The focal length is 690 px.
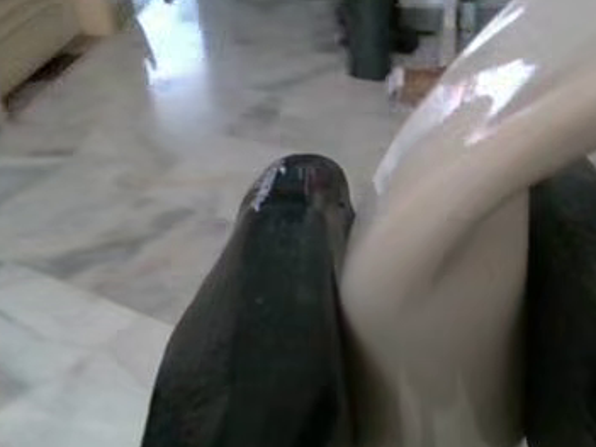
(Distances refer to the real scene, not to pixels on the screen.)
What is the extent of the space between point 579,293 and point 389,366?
0.062 ft

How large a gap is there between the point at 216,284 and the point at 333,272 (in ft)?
0.05

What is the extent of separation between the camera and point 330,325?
0.06 meters

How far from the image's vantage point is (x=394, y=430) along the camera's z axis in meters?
0.07

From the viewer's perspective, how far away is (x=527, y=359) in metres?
0.07

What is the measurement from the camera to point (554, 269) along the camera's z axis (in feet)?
0.21

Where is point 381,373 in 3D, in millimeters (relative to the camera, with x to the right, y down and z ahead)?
(8, 14, 67)

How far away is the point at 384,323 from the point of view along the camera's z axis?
64mm

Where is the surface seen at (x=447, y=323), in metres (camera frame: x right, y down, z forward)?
(0.014, 0.009, 0.064)

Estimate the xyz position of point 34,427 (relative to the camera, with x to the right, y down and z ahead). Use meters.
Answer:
(-0.378, 0.292, 1.029)

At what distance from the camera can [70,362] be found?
3.701 feet

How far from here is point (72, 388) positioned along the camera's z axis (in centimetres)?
108.3

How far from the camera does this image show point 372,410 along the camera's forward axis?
0.234 ft

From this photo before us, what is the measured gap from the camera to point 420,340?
6.4cm

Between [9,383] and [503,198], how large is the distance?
117.3 cm

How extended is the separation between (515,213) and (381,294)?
14 millimetres

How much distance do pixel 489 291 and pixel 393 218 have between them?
12 mm
